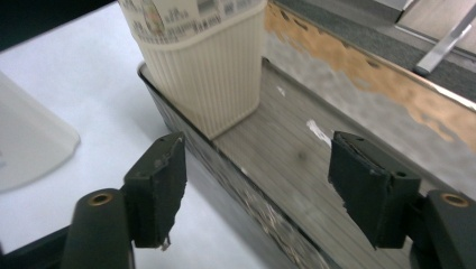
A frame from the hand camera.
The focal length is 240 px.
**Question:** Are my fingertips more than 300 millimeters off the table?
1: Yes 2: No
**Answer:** 2

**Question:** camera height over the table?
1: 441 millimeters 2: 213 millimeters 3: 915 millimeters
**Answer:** 2

